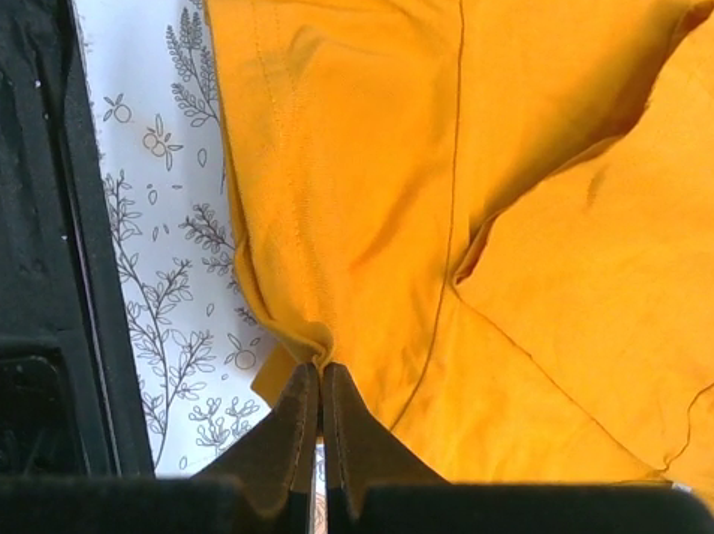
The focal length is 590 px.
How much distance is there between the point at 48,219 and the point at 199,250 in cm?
5.5

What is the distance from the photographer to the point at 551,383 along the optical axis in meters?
0.279

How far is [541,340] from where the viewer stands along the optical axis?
26.8cm

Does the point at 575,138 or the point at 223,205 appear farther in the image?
the point at 575,138

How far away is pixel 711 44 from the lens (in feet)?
0.729

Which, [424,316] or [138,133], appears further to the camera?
[424,316]

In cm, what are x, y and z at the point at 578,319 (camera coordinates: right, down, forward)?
(10.0, 2.4, 26.8)

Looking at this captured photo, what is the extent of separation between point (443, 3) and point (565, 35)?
5.2cm

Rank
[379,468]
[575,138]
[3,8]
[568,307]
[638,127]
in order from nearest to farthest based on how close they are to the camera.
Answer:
[379,468]
[3,8]
[638,127]
[575,138]
[568,307]

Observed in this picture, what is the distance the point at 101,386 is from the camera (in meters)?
0.236

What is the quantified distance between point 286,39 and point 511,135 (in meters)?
0.096

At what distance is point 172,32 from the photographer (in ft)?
0.655

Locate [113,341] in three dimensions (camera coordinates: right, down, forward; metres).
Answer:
(-0.098, 0.030, 0.231)

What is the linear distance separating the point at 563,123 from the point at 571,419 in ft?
0.471

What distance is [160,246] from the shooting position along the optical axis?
0.223 meters

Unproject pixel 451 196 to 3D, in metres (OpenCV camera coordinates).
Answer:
(0.037, -0.028, 0.240)

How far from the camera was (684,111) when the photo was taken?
22.8cm

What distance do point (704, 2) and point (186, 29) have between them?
0.187 meters

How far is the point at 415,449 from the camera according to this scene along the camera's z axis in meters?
0.268

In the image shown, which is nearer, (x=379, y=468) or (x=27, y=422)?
(x=379, y=468)

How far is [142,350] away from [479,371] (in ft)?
0.485

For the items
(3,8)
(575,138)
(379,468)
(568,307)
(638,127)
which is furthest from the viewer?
(568,307)

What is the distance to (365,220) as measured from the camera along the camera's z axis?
0.232 metres
